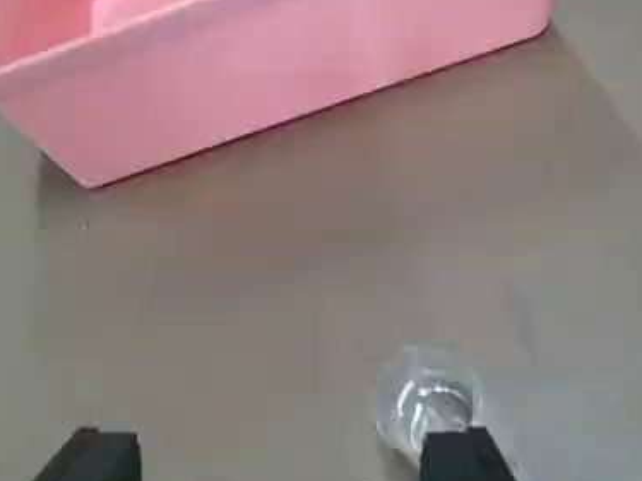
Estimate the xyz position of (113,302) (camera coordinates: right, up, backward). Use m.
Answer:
(-0.112, -0.033, -0.359)

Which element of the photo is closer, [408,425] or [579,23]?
[408,425]

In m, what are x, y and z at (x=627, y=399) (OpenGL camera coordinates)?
(0.121, -0.063, -0.259)

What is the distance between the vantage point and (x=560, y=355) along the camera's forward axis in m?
0.277

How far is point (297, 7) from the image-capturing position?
1.085ft

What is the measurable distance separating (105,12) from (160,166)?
0.635 feet

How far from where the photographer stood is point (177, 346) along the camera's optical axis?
33.1 cm

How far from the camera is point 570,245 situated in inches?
11.98

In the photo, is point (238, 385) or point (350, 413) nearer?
point (350, 413)

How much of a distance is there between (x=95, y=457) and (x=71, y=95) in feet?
0.866

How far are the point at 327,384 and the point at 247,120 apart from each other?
6.67 inches

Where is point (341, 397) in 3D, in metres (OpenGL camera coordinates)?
(0.009, -0.069, -0.292)

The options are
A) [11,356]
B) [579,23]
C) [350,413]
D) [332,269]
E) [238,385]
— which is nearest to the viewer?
[350,413]

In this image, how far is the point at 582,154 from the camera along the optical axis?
0.331 metres

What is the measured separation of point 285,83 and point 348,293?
128 millimetres

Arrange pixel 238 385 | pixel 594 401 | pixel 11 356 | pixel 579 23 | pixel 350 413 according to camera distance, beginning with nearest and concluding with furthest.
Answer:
pixel 594 401, pixel 350 413, pixel 238 385, pixel 11 356, pixel 579 23

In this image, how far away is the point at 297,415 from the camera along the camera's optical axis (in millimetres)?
294

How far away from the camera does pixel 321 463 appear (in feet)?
0.914

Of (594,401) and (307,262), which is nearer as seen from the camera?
(594,401)

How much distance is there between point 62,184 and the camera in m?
0.426

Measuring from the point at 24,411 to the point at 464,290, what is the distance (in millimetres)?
226

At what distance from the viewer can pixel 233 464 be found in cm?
28.8

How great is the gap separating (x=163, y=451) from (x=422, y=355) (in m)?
0.125
